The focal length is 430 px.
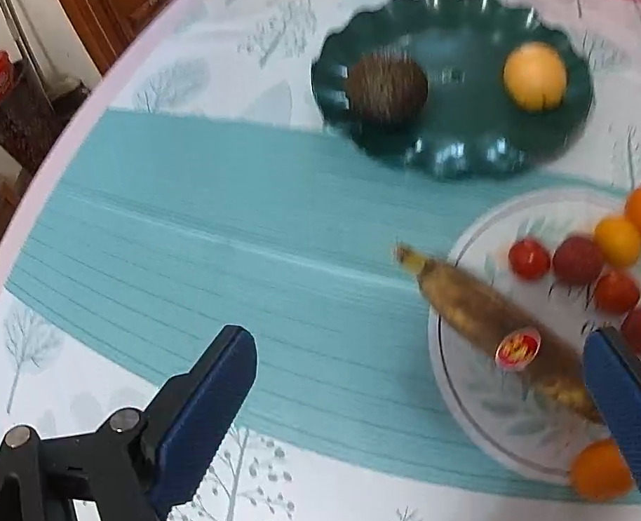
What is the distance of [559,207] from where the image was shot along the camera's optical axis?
0.882 feet

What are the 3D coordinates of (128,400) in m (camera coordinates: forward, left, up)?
(0.277, 0.141, -0.101)

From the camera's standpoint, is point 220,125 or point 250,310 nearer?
point 250,310

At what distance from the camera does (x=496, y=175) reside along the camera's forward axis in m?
0.292

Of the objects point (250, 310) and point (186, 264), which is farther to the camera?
point (186, 264)

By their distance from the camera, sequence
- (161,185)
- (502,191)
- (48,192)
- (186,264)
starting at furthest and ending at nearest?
(48,192)
(161,185)
(186,264)
(502,191)

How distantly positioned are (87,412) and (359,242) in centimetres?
24.4

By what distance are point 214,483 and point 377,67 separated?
0.299 meters

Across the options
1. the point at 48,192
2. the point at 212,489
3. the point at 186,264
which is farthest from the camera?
the point at 48,192

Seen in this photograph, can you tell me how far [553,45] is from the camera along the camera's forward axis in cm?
31.6

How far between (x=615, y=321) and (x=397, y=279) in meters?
0.146

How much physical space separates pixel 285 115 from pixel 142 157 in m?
0.144

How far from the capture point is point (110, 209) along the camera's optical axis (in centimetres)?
35.9

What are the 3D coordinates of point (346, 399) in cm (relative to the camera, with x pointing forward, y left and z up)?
(24.9, -1.3, -8.3)

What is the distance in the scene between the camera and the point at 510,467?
0.208 meters

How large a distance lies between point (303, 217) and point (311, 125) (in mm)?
90

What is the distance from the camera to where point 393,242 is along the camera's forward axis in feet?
0.938

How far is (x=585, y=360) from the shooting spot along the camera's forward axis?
0.331ft

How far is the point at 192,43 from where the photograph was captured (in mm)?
454

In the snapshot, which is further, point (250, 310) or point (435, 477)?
point (250, 310)

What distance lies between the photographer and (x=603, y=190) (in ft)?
0.872

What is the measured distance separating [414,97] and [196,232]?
191mm

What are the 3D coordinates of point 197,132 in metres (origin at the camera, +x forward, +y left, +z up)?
(0.376, 0.117, 0.113)
